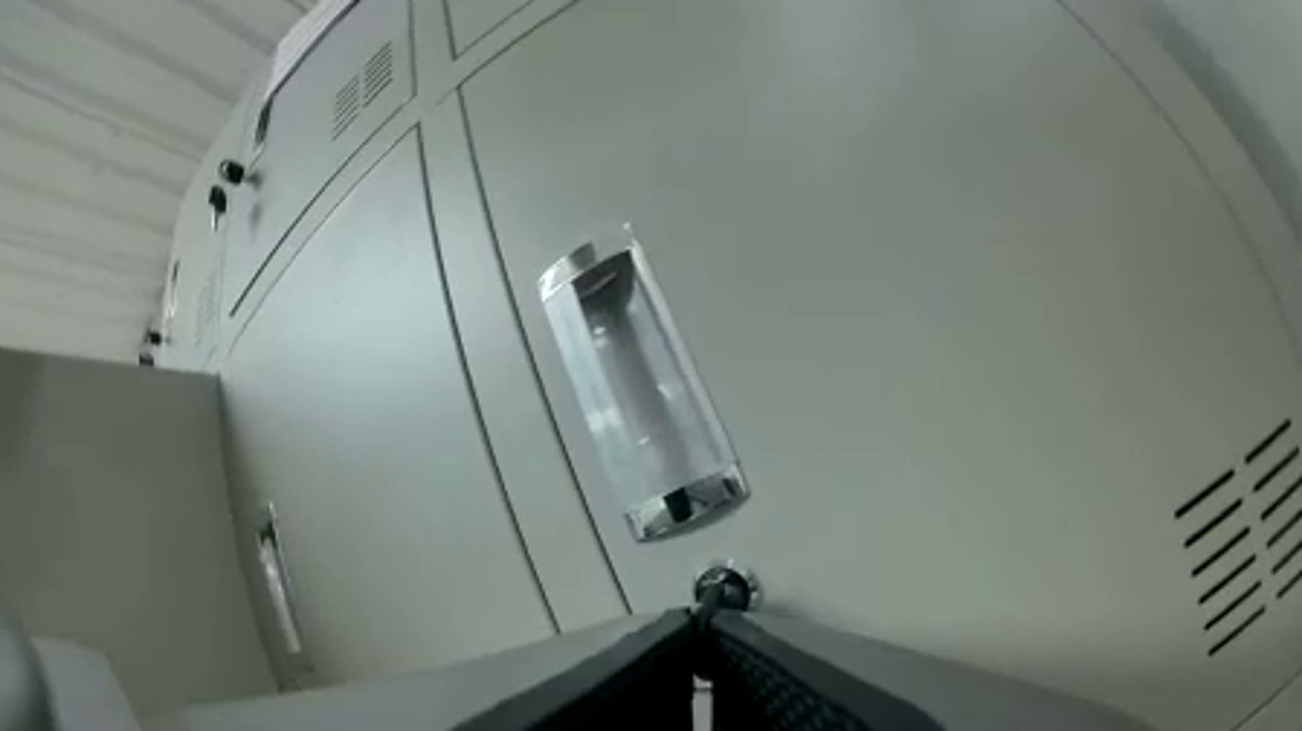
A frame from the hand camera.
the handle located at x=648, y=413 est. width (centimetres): 4
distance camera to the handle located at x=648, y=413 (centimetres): 15
